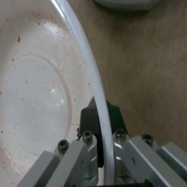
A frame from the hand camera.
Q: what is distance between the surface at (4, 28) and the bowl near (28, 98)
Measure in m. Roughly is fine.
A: 0.07
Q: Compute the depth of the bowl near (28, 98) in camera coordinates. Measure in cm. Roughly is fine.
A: 17
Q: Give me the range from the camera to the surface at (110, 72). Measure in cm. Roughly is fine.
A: 69
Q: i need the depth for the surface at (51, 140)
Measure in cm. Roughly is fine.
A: 16
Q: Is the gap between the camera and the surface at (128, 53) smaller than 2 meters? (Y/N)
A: Y
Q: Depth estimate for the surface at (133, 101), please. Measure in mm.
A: 661
